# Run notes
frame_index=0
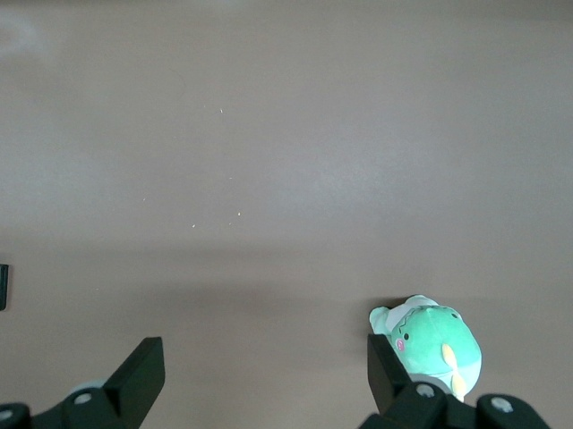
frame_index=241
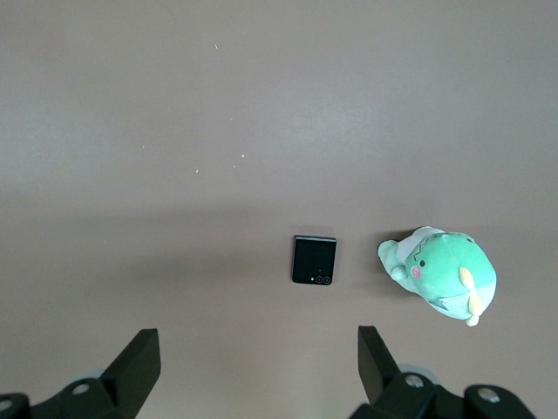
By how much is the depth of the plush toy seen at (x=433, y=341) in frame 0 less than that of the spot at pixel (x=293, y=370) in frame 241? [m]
0.217 meters
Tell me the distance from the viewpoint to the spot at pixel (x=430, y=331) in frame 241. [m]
Roughly 0.613 meters
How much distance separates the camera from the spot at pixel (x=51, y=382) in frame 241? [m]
Roughly 0.637 meters
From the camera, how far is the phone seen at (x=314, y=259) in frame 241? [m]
Roughly 0.585 meters
